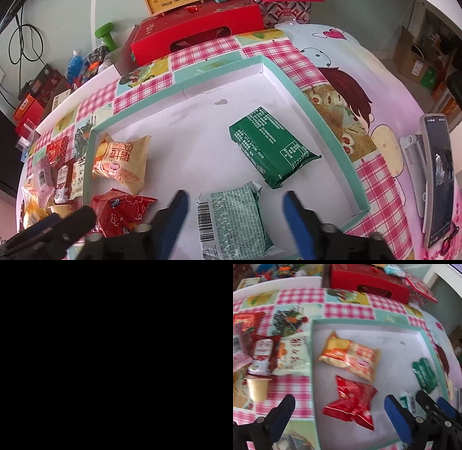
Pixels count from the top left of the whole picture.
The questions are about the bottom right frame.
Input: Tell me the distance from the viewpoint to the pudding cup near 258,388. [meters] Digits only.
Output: 0.130
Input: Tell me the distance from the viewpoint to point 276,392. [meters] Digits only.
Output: 0.160
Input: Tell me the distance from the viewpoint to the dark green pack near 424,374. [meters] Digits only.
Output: 0.205
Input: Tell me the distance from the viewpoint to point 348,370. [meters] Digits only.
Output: 0.187
